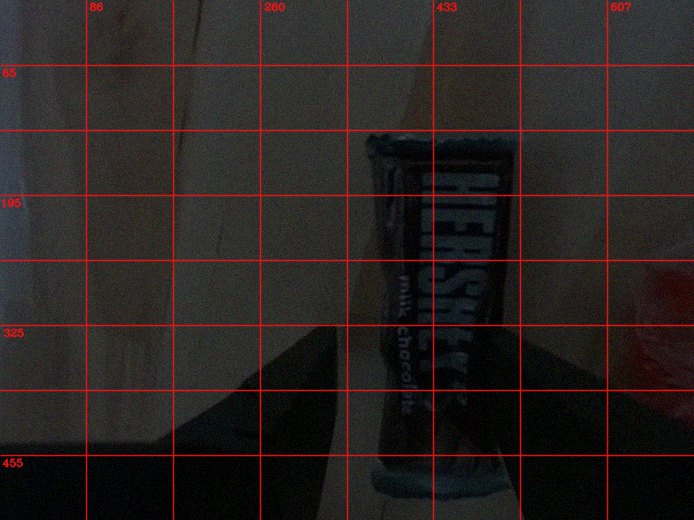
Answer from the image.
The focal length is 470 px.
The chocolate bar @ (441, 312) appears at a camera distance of 9.5 centimetres.
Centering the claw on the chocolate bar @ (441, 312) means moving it 0.5 centimetres to the right and 1.4 centimetres up.
